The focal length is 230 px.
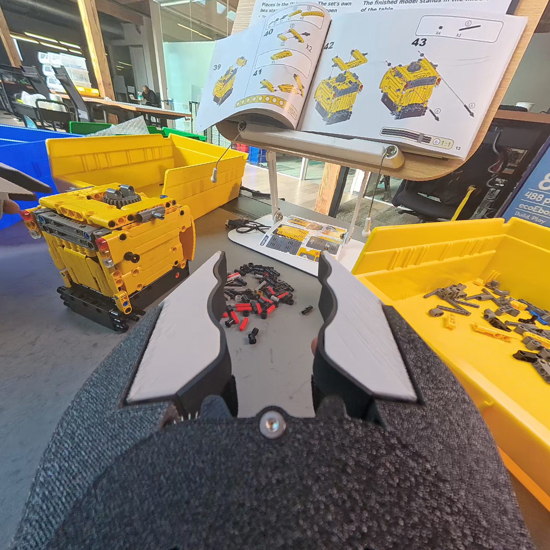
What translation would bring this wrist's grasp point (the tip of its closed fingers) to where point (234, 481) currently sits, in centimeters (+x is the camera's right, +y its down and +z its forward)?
(-0.8, 5.3, -10.9)

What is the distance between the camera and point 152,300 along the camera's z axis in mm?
244

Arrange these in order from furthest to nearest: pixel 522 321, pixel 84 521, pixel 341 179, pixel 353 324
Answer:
1. pixel 341 179
2. pixel 522 321
3. pixel 353 324
4. pixel 84 521

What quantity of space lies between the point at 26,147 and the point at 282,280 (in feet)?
1.393

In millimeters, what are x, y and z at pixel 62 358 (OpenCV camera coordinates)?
(-170, 67, 184)

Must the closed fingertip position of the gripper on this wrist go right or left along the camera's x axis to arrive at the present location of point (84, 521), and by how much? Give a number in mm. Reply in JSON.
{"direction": "left", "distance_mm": 32}

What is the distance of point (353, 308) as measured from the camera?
0.090m

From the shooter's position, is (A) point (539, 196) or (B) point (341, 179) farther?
(B) point (341, 179)

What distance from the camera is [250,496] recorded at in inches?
1.64

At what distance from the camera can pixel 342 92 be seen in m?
0.260

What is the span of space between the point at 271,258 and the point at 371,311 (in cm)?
27.3

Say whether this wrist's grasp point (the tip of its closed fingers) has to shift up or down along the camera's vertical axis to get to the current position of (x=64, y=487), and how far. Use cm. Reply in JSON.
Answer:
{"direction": "down", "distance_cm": 5.6}

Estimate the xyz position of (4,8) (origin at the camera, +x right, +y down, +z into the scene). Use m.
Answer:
(-5.415, -5.324, 4.614)

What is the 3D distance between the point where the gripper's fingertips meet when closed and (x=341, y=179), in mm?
2026

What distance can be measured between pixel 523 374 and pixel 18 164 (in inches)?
26.32

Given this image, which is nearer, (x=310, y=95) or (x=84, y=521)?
(x=84, y=521)

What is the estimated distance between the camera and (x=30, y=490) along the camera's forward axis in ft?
0.387

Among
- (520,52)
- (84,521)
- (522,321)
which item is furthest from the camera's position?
(522,321)

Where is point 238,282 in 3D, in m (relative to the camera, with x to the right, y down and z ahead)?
(-0.046, 0.010, 0.293)

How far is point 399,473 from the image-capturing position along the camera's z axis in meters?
0.045

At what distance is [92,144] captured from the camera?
16.13 inches

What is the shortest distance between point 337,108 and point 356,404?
0.992 ft

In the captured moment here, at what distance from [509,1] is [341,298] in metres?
0.342

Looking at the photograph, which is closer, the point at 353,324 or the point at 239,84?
the point at 353,324

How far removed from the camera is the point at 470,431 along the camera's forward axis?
0.054 meters

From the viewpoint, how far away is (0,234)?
317 mm

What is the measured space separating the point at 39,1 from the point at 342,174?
7.709 metres
